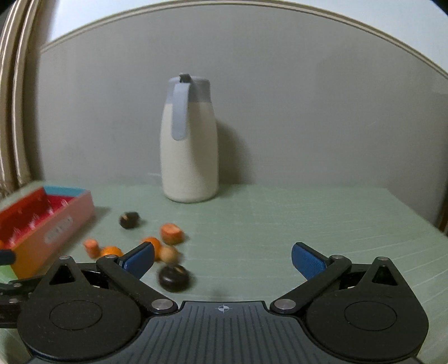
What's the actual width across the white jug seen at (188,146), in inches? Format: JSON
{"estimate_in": 4.9}
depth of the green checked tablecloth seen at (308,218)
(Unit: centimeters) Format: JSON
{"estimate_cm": 38.6}
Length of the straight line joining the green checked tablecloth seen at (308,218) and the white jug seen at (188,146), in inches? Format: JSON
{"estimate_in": 10.8}
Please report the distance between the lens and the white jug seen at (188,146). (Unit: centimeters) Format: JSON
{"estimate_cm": 39.7}
